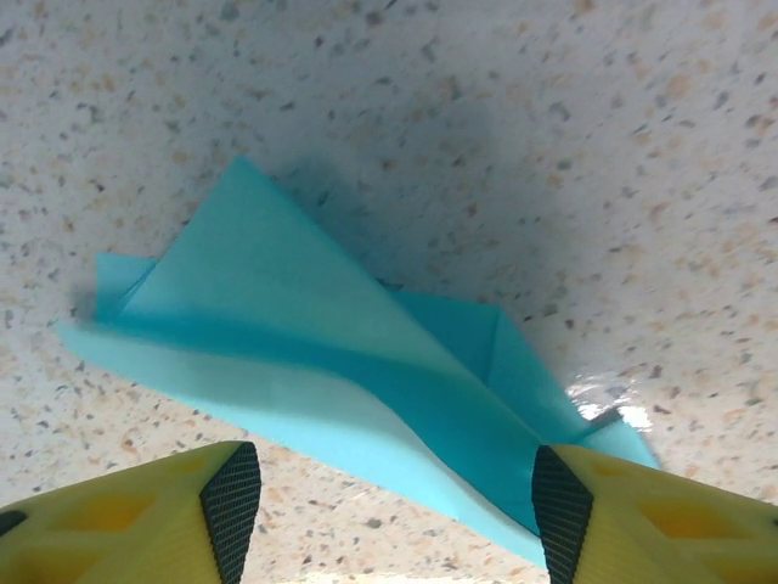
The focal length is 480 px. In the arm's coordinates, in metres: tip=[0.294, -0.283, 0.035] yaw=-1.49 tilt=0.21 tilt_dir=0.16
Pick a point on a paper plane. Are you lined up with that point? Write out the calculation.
Paper plane: pixel (365, 365)
Spot straight below the gripper: (397, 410)
Error right in the image ≈ -0.007 m
Error up in the image ≈ 0.011 m
Image right, in the arm's axes = (cos(yaw), sin(yaw)) = (cos(-1.49), sin(-1.49)) = (0.081, -0.997)
Image up, in the arm's axes = (-sin(yaw), cos(yaw)) = (0.997, 0.081)
Move = error right * image right + error up * image up = -0.007 * (0.081, -0.997) + 0.011 * (0.997, 0.081) = (0.010, 0.008) m
Target = tip + move = (0.294, -0.283) + (0.010, 0.008) = (0.304, -0.275) m
Distance to move = sqrt(0.010^2 + 0.008^2) = 0.013 m
Lined up (within 0.02 m)? 0.013 < 0.02, so yes
